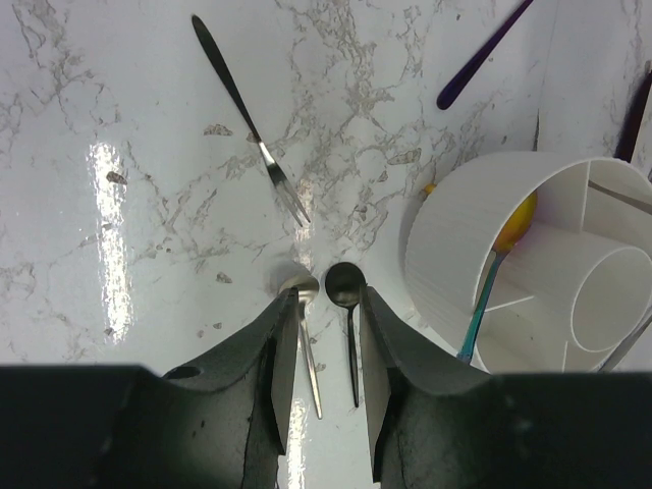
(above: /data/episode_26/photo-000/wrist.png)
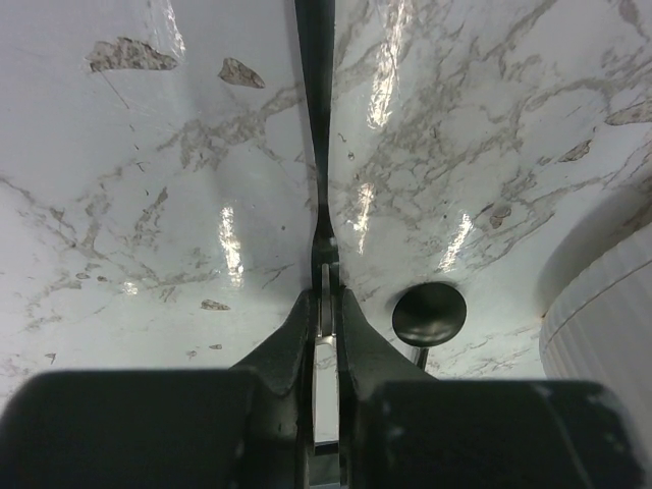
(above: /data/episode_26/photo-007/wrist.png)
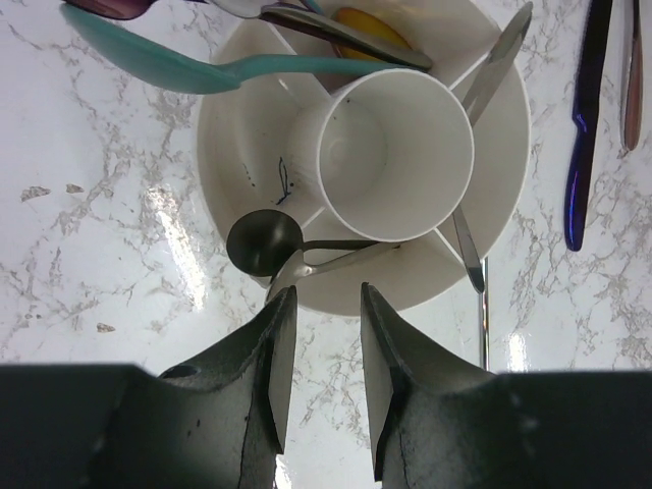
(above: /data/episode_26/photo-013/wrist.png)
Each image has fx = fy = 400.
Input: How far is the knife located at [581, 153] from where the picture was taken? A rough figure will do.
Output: About 0.30 m
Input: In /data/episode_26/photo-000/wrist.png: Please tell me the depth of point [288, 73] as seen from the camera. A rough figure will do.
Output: About 0.24 m
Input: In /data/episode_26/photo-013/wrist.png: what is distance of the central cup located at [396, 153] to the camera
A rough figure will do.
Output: About 0.22 m
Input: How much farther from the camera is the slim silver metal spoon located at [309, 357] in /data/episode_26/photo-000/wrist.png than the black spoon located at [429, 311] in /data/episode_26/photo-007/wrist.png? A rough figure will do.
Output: 0.14 m
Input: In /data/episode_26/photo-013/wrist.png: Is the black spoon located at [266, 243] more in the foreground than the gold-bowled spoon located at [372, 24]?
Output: Yes
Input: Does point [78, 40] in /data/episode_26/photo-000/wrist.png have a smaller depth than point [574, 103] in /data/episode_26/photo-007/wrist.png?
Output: No
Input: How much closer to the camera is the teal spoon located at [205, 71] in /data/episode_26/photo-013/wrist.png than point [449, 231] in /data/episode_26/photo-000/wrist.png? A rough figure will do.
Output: 0.15 m
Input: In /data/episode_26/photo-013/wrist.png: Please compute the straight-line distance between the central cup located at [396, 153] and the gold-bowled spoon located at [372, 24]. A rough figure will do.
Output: About 0.07 m
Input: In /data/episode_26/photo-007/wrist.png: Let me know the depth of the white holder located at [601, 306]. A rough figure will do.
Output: About 0.12 m
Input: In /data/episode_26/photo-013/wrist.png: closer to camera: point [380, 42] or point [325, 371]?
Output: Point [380, 42]
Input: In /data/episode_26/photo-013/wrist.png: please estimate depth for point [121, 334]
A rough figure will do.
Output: About 0.26 m
